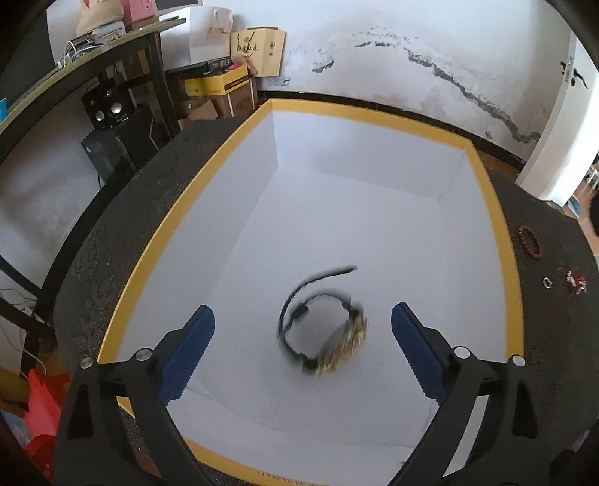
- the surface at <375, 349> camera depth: 182 mm
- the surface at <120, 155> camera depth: 681 mm
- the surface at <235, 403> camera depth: 156 mm
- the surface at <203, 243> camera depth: 184 mm
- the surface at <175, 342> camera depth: 74 mm
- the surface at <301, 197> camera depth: 282 mm
